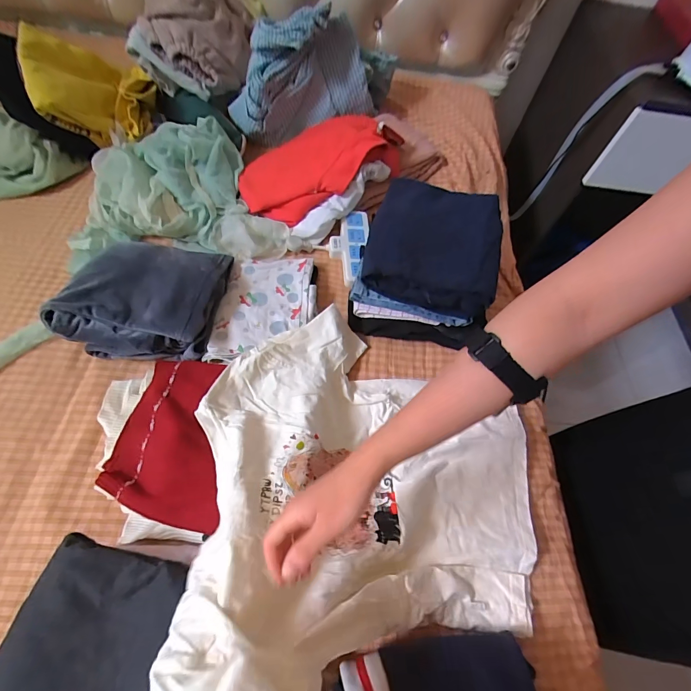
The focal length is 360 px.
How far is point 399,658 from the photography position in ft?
1.32

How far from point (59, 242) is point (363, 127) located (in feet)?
2.13

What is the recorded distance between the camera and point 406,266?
1.824ft

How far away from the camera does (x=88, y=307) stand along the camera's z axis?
1.700 ft

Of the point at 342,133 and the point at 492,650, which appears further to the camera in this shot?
the point at 342,133

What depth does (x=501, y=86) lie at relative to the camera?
1115 millimetres

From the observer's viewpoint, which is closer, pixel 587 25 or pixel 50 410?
pixel 50 410

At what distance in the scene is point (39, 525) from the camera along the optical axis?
18.32 inches

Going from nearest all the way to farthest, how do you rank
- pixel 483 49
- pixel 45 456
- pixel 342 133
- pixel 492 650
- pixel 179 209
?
pixel 492 650
pixel 45 456
pixel 179 209
pixel 342 133
pixel 483 49

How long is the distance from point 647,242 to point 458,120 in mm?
945

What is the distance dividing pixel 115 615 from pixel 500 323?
1.583 ft

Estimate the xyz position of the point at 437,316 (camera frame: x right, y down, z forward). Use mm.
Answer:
(154, -49, 604)

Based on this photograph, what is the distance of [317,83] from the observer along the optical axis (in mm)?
836

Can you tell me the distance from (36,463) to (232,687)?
0.43m

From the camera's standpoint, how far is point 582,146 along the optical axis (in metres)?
0.92

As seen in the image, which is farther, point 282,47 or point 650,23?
point 650,23

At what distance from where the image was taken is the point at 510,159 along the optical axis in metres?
1.48

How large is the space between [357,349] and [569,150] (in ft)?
2.72

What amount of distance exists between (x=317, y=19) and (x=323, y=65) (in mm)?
119

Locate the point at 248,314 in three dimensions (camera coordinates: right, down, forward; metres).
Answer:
(-0.165, -0.053, 0.620)

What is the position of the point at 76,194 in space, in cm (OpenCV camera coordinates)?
(-55.6, -31.1, 74.7)

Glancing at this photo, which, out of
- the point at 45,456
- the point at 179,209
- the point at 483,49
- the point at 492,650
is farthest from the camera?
the point at 483,49

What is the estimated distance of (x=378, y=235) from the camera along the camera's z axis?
1.902ft
